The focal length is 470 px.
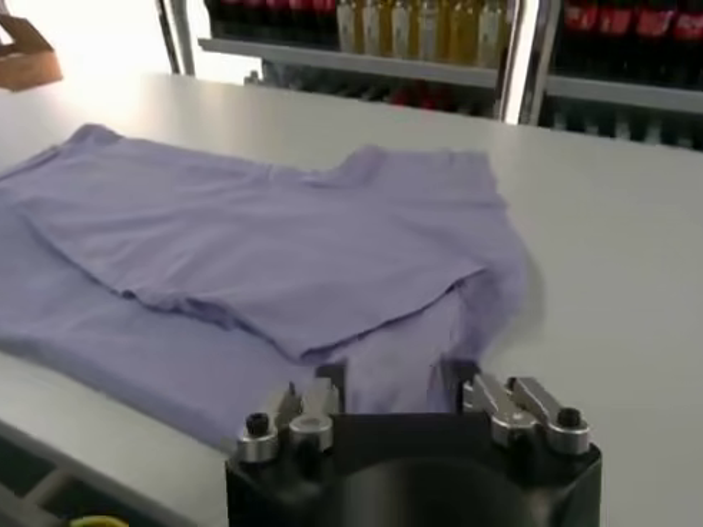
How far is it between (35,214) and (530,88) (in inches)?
37.96

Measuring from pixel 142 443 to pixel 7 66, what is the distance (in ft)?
9.332

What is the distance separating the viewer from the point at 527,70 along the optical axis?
38.47 inches

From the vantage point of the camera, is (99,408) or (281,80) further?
(281,80)

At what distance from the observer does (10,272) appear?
0.393 metres

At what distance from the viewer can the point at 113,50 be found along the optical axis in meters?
2.467

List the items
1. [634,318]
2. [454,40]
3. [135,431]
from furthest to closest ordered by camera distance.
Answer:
[454,40], [634,318], [135,431]

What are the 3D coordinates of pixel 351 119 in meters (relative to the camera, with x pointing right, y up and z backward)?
(0.001, 0.195, -0.646)

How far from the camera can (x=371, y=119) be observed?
643 millimetres

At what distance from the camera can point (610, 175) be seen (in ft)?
1.628

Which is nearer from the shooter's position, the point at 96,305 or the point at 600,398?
the point at 600,398

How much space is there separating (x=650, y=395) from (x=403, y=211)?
258 mm

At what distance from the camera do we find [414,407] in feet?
0.923

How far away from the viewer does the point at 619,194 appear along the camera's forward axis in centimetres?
46.6

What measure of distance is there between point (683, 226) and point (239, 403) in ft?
1.359

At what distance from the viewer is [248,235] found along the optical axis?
417mm

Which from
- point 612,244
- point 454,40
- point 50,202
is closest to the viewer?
point 612,244

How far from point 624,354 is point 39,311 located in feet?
1.355

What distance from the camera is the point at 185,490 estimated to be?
25.1 cm

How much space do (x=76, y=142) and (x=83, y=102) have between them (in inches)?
7.08

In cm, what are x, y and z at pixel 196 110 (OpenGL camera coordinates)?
(-21.9, 21.7, -69.1)

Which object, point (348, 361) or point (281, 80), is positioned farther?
point (281, 80)

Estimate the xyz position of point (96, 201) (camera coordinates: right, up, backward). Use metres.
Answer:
(-0.248, 0.061, -0.478)
